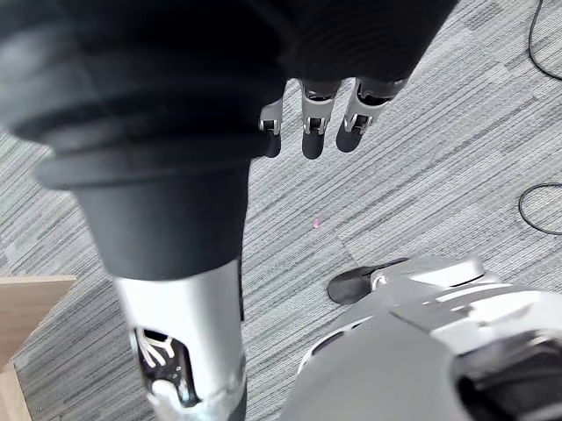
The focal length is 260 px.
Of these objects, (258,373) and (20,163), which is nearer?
(258,373)

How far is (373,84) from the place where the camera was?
10.5cm

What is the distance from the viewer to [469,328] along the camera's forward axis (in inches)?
4.63

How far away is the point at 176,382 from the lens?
6.1 cm

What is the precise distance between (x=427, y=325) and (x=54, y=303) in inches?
36.33

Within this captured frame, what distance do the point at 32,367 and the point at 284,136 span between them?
3.366 ft

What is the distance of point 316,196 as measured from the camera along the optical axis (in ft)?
2.03

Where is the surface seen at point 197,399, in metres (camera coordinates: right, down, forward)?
(-0.019, 0.044, 0.065)

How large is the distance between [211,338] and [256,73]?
57 millimetres

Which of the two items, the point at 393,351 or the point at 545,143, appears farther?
the point at 545,143

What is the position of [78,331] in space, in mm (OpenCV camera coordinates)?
(-564, 318, 759)

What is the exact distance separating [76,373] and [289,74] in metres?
1.00

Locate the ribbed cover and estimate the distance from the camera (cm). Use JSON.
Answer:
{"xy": [149, 105], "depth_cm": 4.1}

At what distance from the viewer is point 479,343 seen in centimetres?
10.8

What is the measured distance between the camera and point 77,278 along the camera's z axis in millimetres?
778

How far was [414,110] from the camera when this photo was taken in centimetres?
59.0

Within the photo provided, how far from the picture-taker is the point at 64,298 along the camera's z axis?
0.79 metres

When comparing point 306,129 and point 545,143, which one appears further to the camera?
point 545,143
